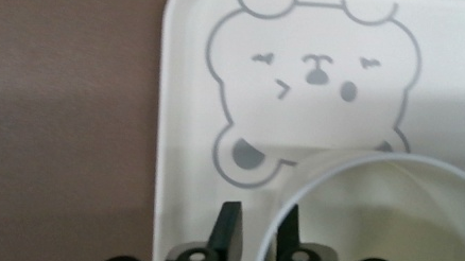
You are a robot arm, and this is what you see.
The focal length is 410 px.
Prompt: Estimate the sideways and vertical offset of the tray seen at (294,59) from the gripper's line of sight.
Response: Right: 1.5 centimeters and up: 7.2 centimeters.

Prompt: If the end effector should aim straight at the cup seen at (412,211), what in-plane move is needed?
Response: Right: 6.9 centimeters and up: 0.2 centimeters.

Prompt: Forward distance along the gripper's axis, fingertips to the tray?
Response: 3.7 centimeters.

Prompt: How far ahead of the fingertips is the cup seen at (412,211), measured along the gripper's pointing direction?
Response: 2.6 centimeters.

